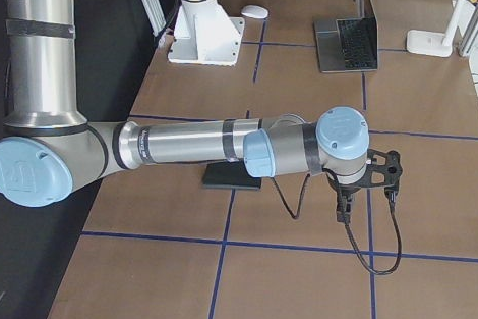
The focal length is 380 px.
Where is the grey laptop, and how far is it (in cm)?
(344, 45), 146.7 cm
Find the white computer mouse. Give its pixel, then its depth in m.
(254, 11), 1.565 m
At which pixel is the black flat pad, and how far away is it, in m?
(231, 174), 1.143 m
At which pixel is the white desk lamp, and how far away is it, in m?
(428, 43), 1.447 m
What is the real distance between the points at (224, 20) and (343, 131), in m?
1.020
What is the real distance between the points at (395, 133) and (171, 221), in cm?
74.3
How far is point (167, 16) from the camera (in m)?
1.412
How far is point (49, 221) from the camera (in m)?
1.043
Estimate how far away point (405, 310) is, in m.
0.927
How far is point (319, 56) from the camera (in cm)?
144.1
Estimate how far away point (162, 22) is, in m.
1.417
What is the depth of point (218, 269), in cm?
98.1
